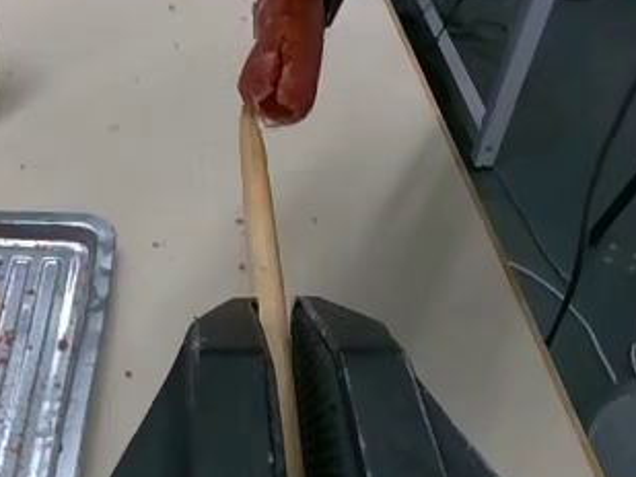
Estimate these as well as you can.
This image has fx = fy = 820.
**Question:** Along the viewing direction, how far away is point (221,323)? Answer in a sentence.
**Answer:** In this image, the depth of point (221,323) is roughly 8.3 centimetres.

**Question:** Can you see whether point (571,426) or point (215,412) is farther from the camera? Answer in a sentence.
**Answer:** Checking point (571,426) against point (215,412), the farther from the camera turns out to be point (571,426).

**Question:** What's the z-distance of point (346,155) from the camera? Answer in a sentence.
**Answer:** Point (346,155) appears at a camera distance of 42.4 centimetres.

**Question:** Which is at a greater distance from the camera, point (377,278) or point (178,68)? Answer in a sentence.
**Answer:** When point (377,278) and point (178,68) are compared by camera distance, the farther is point (178,68).

